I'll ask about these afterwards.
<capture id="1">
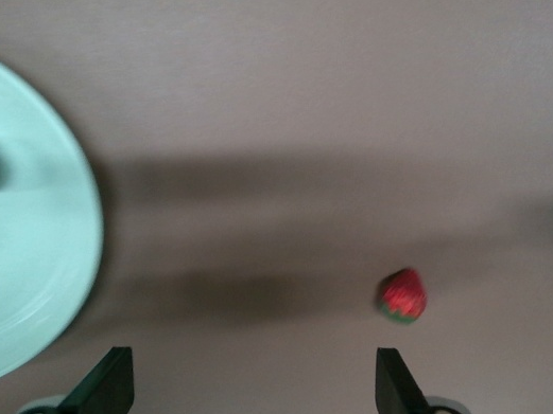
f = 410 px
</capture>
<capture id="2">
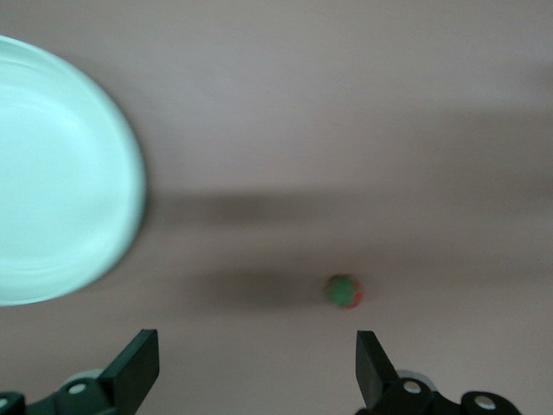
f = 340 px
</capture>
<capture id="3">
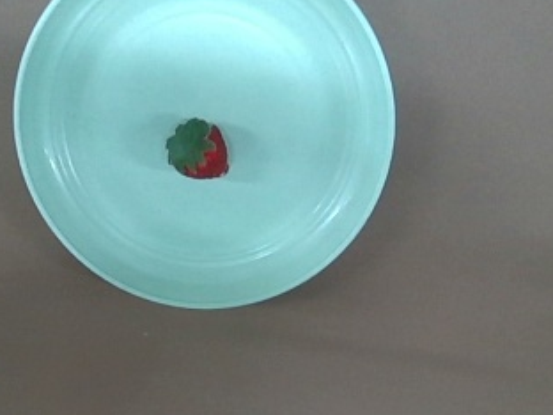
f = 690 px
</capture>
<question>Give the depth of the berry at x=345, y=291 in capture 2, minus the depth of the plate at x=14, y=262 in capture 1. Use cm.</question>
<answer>7.2 centimeters</answer>
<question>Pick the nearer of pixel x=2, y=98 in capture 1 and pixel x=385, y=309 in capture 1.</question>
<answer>pixel x=2, y=98 in capture 1</answer>
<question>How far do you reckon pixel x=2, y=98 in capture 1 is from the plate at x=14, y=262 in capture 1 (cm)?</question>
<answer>9.2 centimeters</answer>
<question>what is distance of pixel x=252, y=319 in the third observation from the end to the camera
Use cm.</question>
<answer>28.8 centimeters</answer>
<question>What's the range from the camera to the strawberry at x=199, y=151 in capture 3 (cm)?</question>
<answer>35.9 centimeters</answer>
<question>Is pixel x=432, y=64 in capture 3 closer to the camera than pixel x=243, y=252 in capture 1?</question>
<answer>nope</answer>
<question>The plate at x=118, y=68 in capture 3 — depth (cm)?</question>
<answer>36.5 centimeters</answer>
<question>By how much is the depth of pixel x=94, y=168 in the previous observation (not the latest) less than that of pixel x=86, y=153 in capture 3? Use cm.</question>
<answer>11.1 centimeters</answer>
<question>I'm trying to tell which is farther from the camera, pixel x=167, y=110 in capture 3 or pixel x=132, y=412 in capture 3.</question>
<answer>pixel x=132, y=412 in capture 3</answer>
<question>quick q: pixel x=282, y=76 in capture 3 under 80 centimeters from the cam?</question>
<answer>yep</answer>
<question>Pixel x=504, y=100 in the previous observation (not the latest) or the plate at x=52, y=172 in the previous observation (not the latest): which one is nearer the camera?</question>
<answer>the plate at x=52, y=172 in the previous observation (not the latest)</answer>
